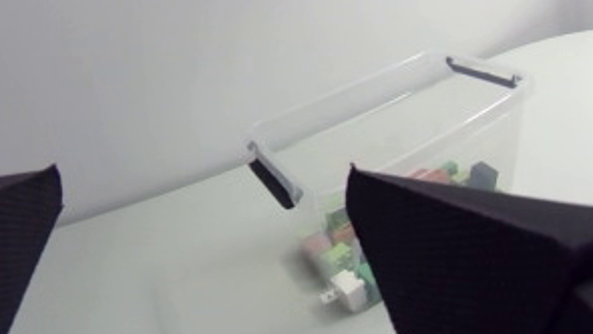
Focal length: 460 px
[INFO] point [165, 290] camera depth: 55.6 cm
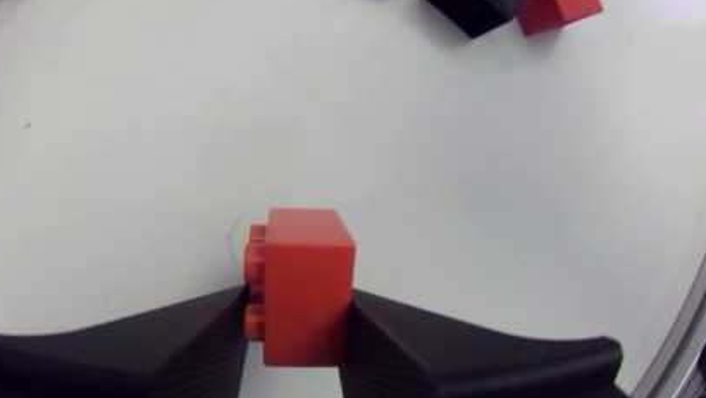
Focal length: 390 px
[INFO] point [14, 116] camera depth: 11.8 cm
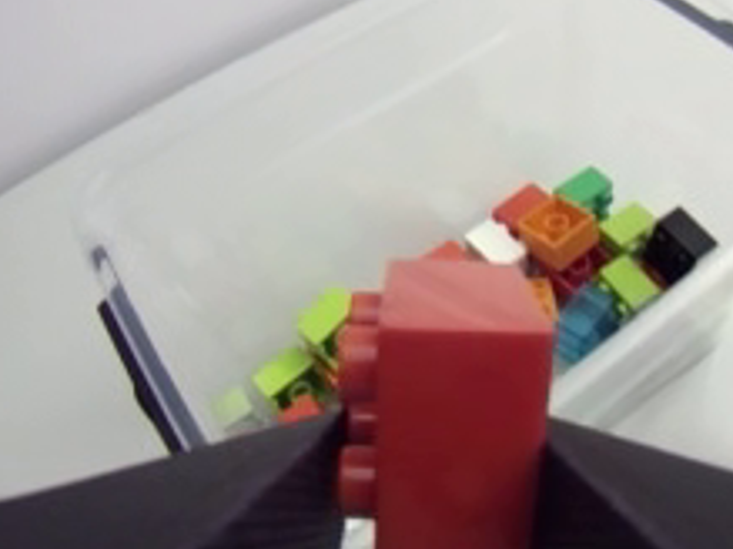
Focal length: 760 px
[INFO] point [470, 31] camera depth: 34.1 cm
